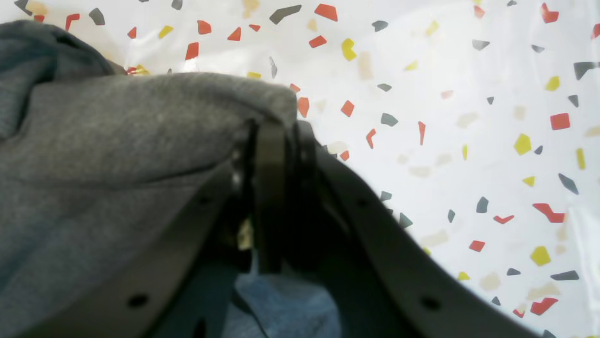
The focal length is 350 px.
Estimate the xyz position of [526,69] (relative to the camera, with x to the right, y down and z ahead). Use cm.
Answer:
(13.9, -6.1, 22.3)

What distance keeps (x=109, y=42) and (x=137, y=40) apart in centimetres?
1.7

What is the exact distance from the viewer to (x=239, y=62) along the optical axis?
21.3 centimetres

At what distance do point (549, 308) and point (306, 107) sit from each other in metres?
0.201

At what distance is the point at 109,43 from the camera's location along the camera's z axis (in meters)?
0.207

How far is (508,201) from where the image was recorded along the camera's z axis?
0.739 feet

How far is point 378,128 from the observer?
219 mm

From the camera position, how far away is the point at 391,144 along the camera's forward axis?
0.220 meters

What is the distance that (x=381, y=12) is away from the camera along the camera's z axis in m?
0.217

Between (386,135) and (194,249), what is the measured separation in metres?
0.172

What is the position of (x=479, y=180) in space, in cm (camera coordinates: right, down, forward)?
(11.1, 0.7, 22.4)

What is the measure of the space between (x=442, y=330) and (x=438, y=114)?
18.9cm

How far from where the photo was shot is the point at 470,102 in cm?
22.2

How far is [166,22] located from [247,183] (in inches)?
6.32

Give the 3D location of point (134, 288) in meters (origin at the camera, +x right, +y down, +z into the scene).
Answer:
(-0.029, 0.021, 0.059)

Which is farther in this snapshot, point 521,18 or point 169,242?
point 521,18

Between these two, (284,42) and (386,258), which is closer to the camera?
(386,258)

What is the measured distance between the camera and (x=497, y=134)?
22.4 centimetres

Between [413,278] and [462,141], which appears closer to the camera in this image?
[413,278]

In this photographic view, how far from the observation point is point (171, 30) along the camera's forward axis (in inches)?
8.24

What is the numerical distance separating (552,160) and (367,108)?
0.120 metres
